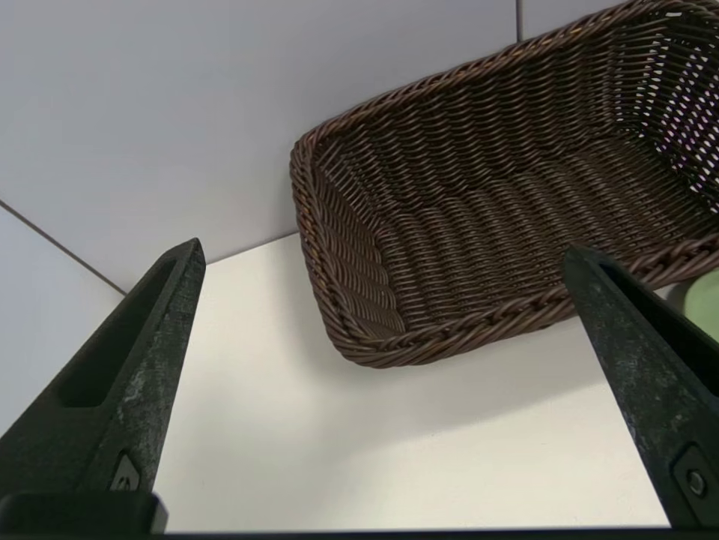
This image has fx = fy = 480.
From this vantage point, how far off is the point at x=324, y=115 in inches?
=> 14.1 inches
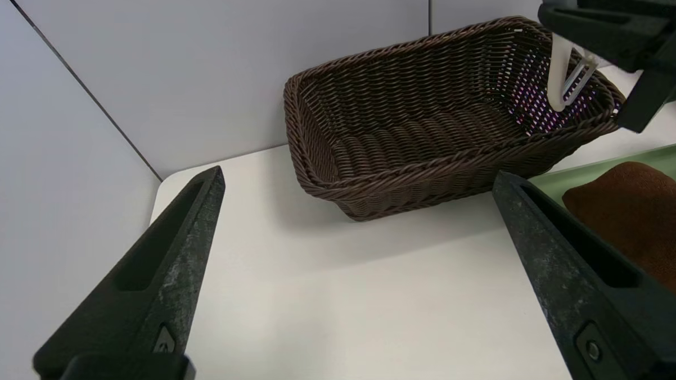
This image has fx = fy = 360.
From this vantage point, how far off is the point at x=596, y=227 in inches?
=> 12.5 inches
